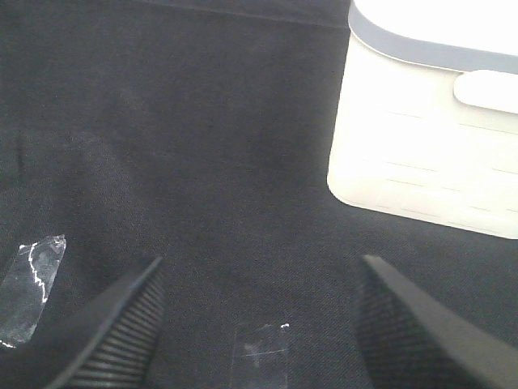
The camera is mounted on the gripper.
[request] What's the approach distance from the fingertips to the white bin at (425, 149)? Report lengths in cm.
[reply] 22.8 centimetres.
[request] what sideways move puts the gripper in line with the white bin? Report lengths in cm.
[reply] Right 14.5 centimetres.
